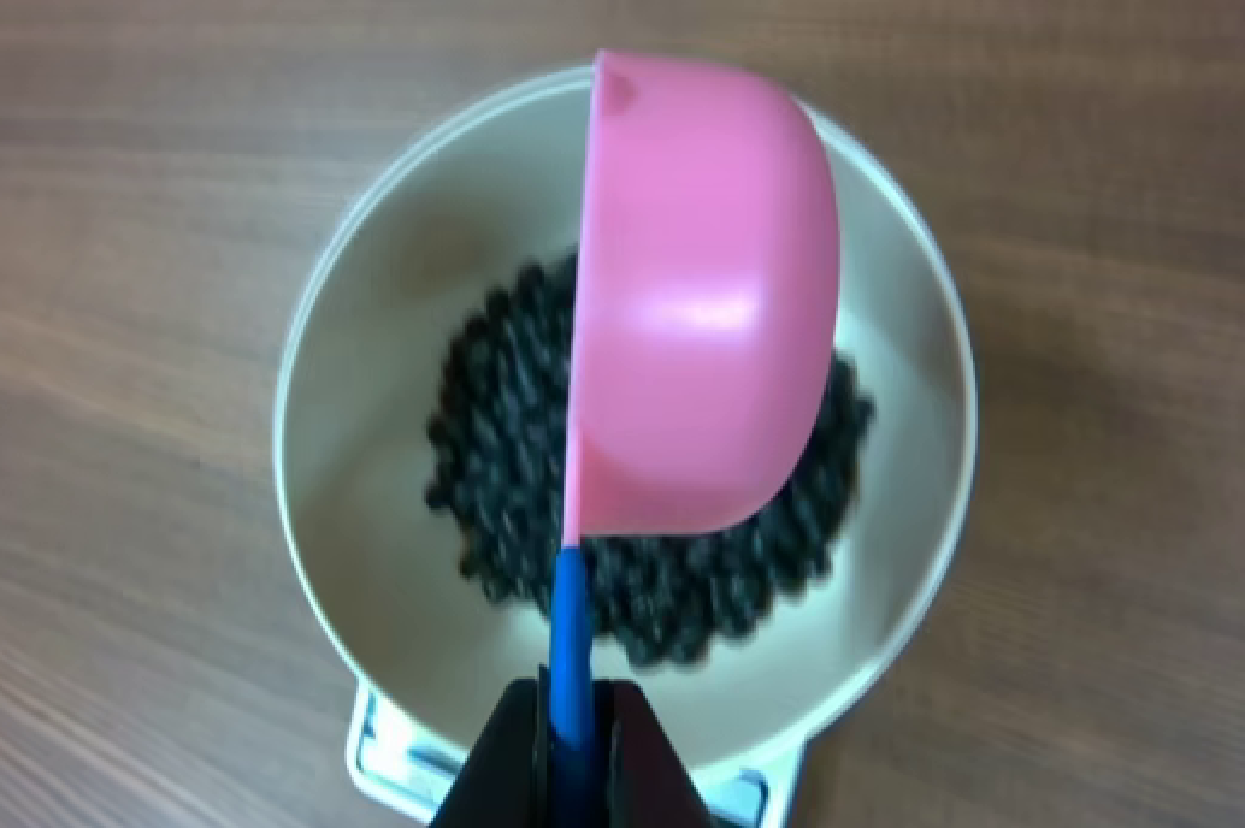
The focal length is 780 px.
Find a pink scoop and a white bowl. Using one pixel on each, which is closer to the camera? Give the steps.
Pink scoop: pixel (711, 241), depth ≈ 10.0 cm
White bowl: pixel (465, 213), depth ≈ 22.7 cm
Comparison: 10.0 < 22.7
Answer: pink scoop
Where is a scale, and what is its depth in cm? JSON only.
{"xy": [400, 761], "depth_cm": 27.8}
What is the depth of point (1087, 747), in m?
0.224
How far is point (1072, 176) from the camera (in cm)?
24.4
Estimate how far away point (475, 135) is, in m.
0.205
